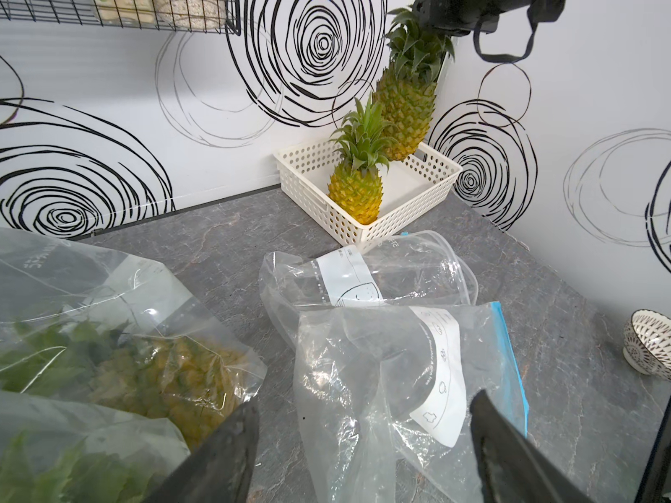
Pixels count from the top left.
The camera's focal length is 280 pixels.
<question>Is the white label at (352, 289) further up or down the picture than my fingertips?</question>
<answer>The white label at (352, 289) is further up in the picture.</answer>
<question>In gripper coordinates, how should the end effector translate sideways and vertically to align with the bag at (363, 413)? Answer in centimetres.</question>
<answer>The sideways and vertical offset from the gripper's axis to the bag at (363, 413) is 0.1cm right and 13.7cm down.</answer>
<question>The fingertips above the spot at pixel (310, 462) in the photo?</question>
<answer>Yes.</answer>
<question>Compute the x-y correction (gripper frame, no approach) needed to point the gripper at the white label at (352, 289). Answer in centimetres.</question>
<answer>The sideways and vertical offset from the gripper's axis to the white label at (352, 289) is 1.4cm left and 13.8cm down.</answer>
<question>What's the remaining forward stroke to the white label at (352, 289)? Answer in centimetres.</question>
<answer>Depth-wise, along the approach, the white label at (352, 289) lies in front of the fingers by 28.0cm.</answer>
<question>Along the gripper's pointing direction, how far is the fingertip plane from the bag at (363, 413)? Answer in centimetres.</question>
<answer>Measured along the approach axis, the fingertips are short of the bag at (363, 413) by 9.7cm.</answer>
